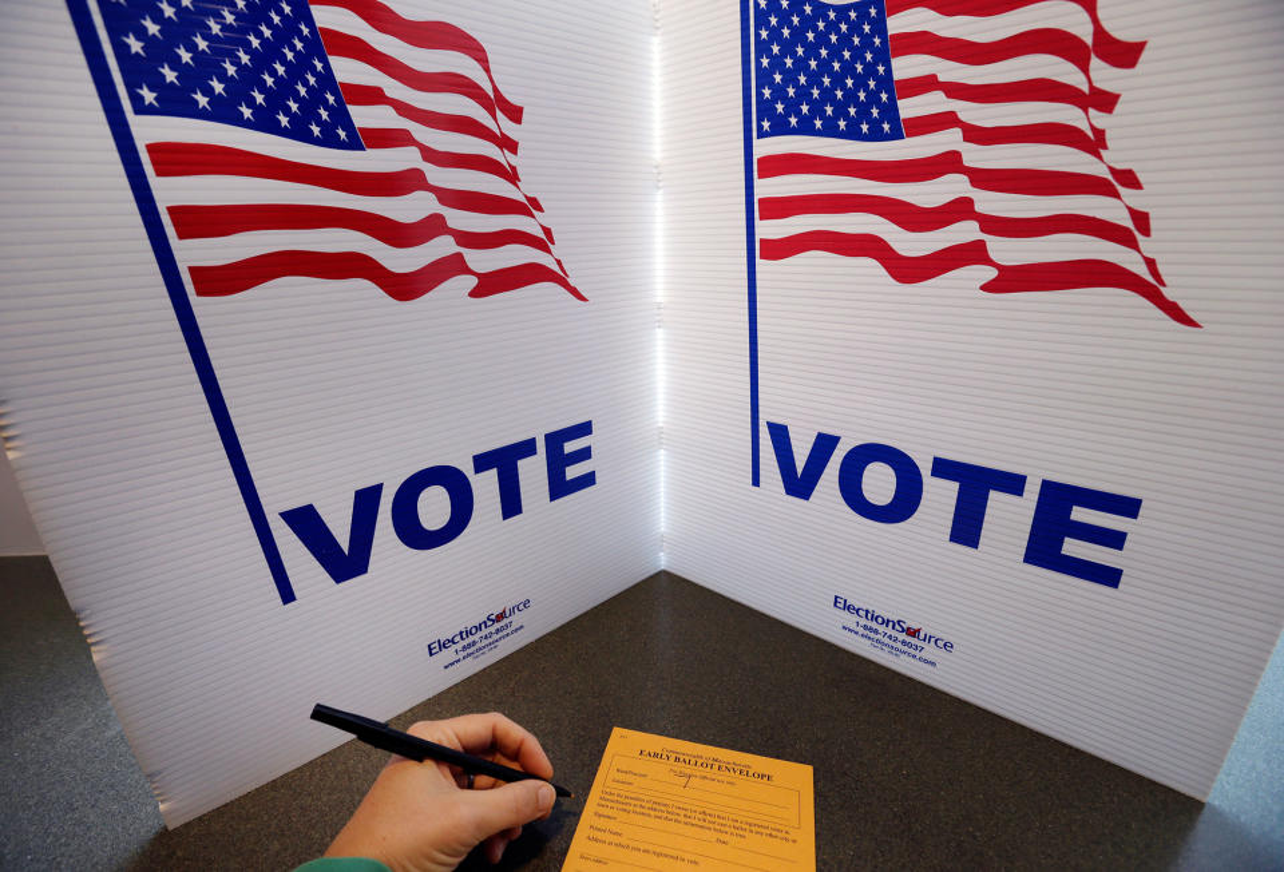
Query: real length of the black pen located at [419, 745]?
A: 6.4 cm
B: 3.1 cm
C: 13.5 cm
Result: C
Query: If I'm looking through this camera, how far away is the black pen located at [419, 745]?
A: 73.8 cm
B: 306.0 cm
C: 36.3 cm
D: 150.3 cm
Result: C
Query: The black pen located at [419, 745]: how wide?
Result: 1.0 cm
